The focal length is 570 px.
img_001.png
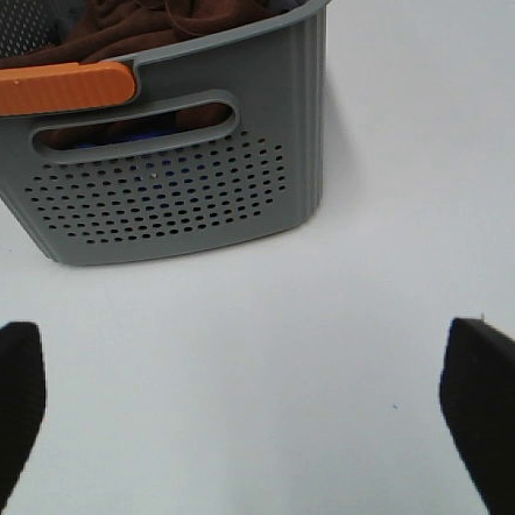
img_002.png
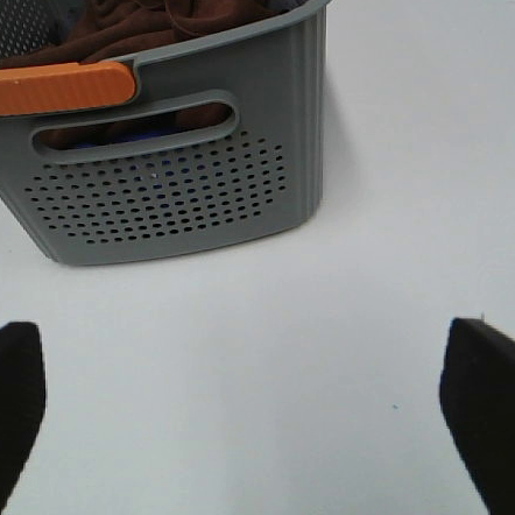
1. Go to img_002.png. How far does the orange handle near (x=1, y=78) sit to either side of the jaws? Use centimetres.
Best guess: 12.0 centimetres left.
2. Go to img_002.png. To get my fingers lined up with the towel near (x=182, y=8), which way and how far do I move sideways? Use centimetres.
My estimate is 4.0 centimetres left.
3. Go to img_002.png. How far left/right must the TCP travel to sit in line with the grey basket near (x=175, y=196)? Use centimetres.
About 4.1 centimetres left, I think.
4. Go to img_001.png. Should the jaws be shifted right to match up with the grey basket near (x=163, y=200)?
No
